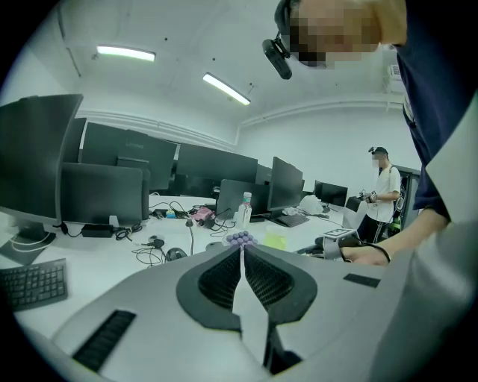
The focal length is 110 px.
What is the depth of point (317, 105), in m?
1.80
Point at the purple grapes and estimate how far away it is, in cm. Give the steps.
Location: (239, 239)
Opposite edges: (223, 244), (253, 236)
Size in the image = √((253 − 223)² + (244 − 236)²) = 31 px
True size ≈ 8.0 cm
Distance from the camera = focal length × true size ÷ size in the image = 110 × 8.0 ÷ 31 = 28.4 cm
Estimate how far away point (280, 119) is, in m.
2.67
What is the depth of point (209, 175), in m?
0.78
